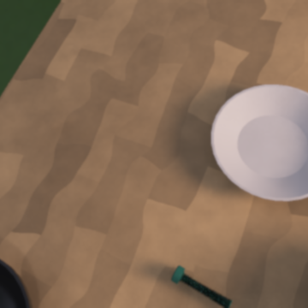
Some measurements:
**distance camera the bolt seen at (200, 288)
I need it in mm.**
Approximately 362 mm

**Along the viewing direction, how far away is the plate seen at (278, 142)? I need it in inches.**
Approximately 16.8 in

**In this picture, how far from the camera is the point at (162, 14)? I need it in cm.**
Approximately 52.7 cm

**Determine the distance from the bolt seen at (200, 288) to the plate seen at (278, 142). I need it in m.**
Approximately 0.196 m

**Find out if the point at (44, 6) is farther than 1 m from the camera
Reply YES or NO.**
YES

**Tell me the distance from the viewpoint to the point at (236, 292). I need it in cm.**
Approximately 36.9 cm

